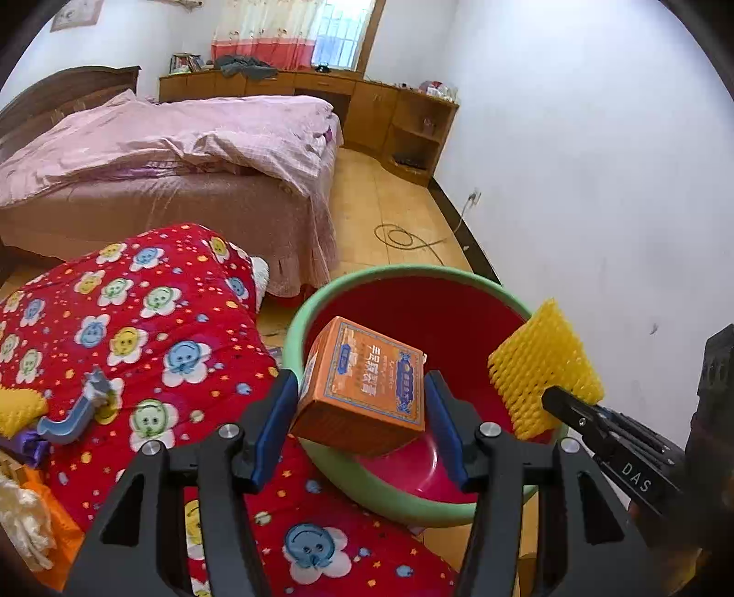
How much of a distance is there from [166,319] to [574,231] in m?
1.14

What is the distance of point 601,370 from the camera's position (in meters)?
0.63

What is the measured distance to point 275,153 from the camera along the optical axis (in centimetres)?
60.9

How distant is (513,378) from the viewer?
0.19m

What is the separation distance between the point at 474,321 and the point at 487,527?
27.7 cm

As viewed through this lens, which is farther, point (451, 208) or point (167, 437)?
point (451, 208)

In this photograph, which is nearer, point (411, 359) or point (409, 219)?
point (411, 359)

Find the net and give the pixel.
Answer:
(546, 368)

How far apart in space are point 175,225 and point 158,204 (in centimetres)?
51.6

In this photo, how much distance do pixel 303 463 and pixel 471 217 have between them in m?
1.68

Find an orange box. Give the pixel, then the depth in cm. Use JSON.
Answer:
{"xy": [367, 391], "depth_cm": 10.5}

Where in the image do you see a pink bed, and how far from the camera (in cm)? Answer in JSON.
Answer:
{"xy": [184, 156], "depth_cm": 57.4}

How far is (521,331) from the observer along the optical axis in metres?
0.19

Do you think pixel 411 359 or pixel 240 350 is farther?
pixel 240 350

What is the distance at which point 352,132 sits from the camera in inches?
98.64

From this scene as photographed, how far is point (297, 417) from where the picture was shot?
106mm

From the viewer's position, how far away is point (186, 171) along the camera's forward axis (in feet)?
1.98

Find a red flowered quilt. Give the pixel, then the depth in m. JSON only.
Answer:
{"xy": [152, 331], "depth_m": 0.173}

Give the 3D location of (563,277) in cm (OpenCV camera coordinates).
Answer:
(73.8, -9.8, 85.1)

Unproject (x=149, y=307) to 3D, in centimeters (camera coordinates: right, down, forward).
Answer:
(-18.0, 0.3, 18.8)

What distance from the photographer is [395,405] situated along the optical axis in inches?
4.15
